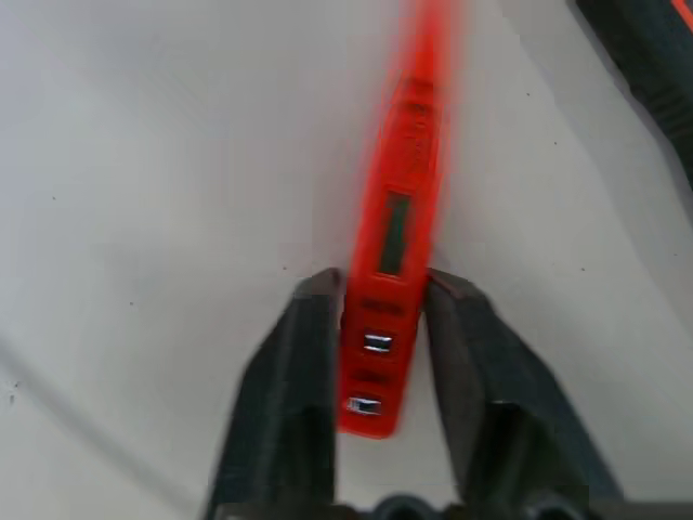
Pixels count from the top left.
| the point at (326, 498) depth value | 6.8 centimeters |
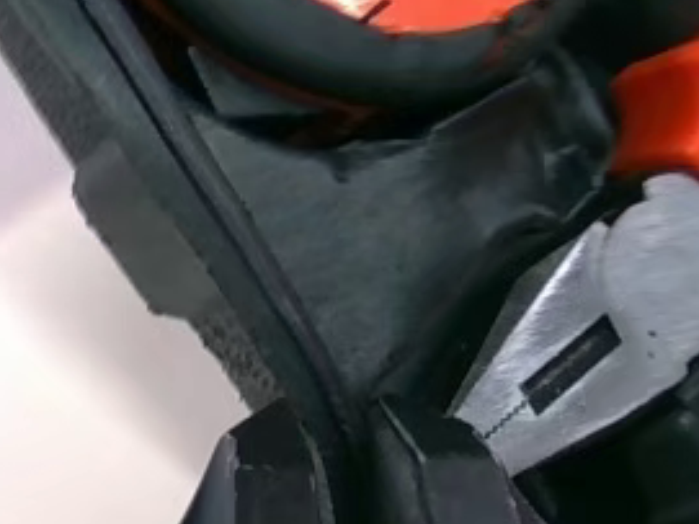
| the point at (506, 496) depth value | 8.2 centimeters |
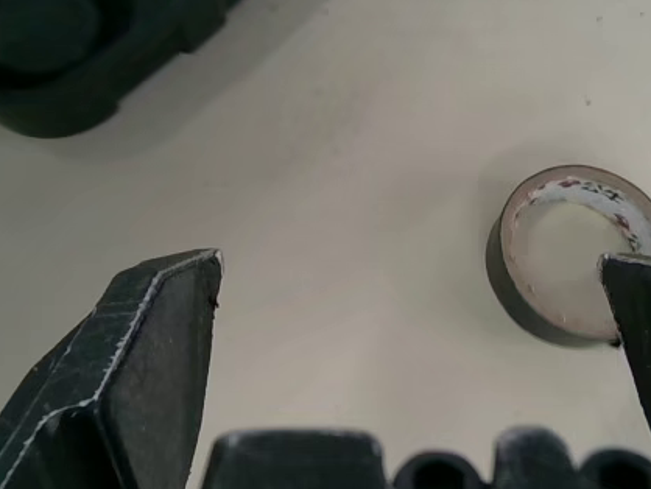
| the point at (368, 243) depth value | 19.2 centimeters |
